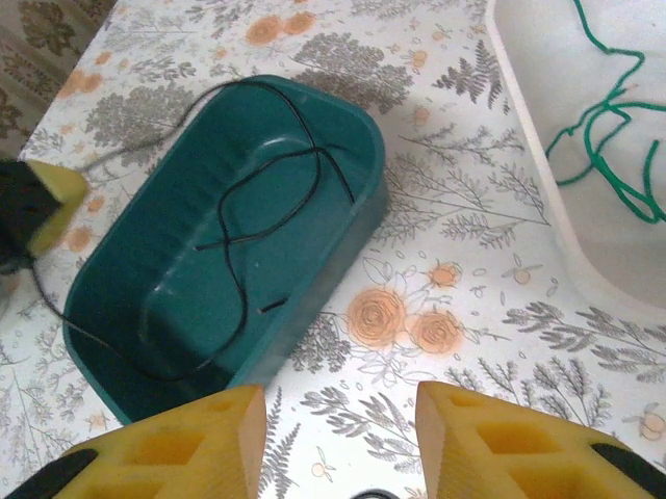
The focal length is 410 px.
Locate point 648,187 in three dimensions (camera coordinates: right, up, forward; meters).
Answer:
(0.190, 0.037, 0.244)

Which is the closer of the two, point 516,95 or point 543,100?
point 516,95

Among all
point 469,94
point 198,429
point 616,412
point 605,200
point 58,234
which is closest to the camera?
point 198,429

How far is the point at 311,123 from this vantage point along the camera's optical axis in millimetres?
308

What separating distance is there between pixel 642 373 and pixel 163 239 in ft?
1.118

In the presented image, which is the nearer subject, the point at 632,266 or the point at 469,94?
the point at 632,266

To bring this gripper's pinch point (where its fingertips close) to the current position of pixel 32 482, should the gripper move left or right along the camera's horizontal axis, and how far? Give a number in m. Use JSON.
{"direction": "left", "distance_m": 0.044}

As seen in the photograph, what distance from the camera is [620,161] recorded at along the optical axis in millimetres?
256

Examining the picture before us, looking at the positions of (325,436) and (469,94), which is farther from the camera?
(469,94)

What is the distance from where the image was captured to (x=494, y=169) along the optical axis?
0.932ft

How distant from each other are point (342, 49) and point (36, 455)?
440mm

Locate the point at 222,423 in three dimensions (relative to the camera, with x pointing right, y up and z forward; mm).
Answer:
(-20, -31, 72)

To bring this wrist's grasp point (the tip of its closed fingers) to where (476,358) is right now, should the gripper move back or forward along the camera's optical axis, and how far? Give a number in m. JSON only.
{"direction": "forward", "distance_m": 0.155}

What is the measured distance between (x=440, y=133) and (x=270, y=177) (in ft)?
0.472

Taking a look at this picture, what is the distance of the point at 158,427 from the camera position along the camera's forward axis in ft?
0.233

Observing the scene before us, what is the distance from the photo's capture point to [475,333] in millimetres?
253

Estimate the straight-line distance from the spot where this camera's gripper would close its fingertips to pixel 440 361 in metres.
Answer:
0.177

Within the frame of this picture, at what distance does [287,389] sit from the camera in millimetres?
282

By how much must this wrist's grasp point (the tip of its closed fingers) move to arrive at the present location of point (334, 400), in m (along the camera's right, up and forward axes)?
(-0.002, -0.065, 0.175)

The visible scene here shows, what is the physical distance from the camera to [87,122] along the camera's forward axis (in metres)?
0.472

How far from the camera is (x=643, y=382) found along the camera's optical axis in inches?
8.51

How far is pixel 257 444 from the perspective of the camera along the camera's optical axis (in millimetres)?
86

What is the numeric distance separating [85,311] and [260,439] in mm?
270

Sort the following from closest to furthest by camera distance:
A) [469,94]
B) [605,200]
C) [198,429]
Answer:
1. [198,429]
2. [605,200]
3. [469,94]

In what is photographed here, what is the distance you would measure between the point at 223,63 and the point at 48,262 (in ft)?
0.895

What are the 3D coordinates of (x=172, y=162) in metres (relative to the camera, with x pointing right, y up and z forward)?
(-0.126, 0.067, 0.311)

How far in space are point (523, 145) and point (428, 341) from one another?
14.0cm
